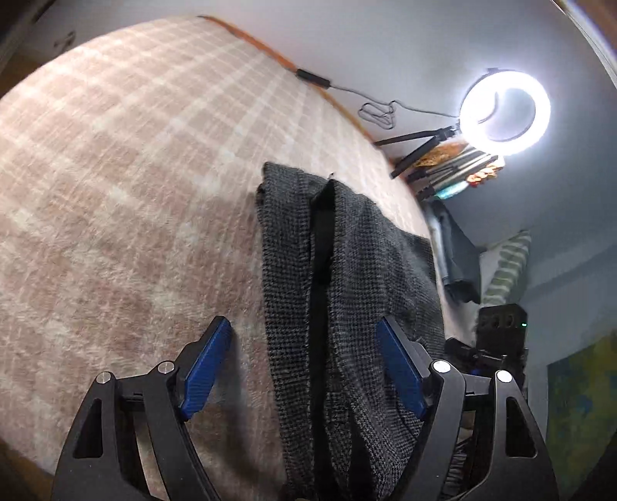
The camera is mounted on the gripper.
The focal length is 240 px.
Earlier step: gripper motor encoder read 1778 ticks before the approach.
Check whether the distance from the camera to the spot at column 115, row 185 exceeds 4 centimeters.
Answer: Yes.
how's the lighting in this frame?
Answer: Dim overall, with a bright, overexposed ring light
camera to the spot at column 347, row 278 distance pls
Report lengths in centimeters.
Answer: 13.2 centimeters.
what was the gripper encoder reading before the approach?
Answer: 1778 ticks
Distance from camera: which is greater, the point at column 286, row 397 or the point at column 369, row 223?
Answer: The point at column 369, row 223.
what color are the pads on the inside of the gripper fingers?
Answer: Blue
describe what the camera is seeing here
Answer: A black gripper is over a dark gray knit fabric item lying on a beige checkered surface, with a lit ring light on a small stand in the background.
